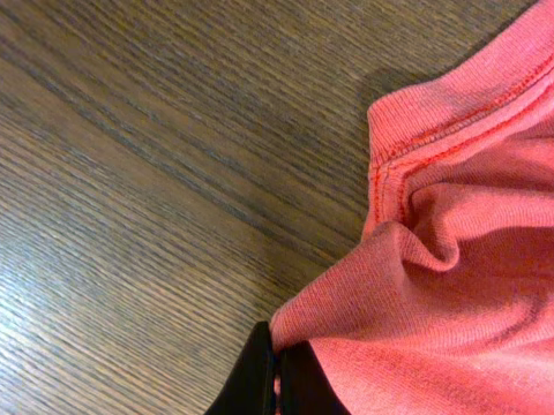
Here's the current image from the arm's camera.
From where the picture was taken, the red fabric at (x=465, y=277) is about 11.6 centimetres away.
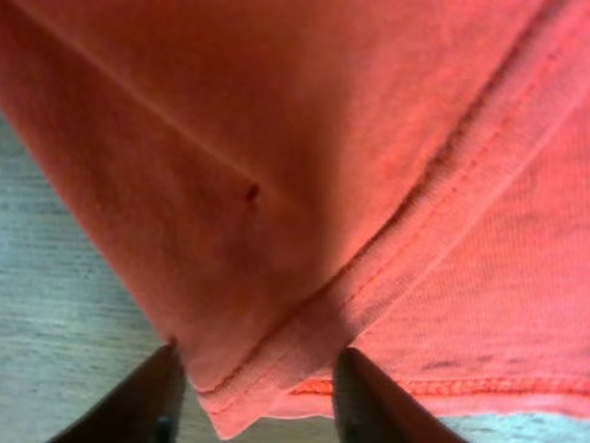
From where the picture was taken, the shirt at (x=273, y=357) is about 9.5 centimetres away.
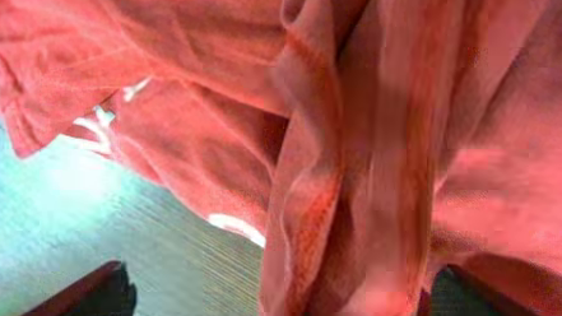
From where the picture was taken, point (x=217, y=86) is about 15.5 centimetres away.
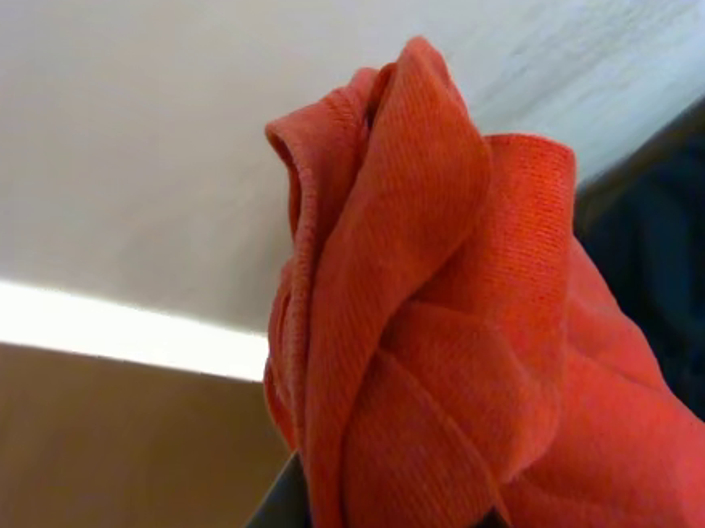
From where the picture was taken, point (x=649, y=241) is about 22.3 centimetres away.
